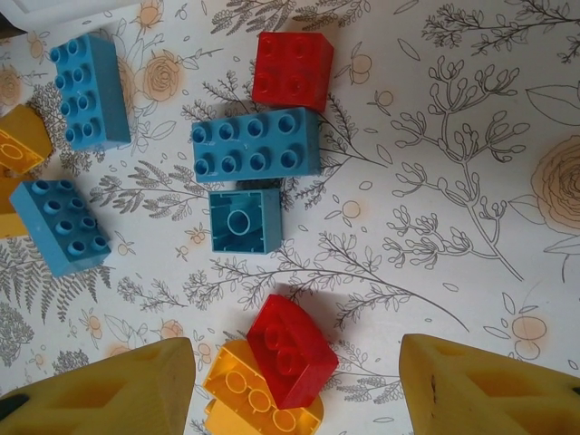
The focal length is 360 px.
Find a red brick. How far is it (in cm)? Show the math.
Pixel: (292, 349)
Edge pixels: (268, 298), (315, 399)
Span in the image = √((315 − 268)² + (399 − 298)²) = 111 px
Real span ≈ 5.5 cm
Distance = focal length × real span ÷ span in the image = 360 × 5.5 ÷ 111 = 17.8 cm
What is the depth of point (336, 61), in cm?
17.2
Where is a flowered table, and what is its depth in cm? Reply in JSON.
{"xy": [454, 180], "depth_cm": 15.8}
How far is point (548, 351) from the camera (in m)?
0.152
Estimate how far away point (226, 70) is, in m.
0.195
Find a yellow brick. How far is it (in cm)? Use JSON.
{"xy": [249, 399], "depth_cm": 18.8}
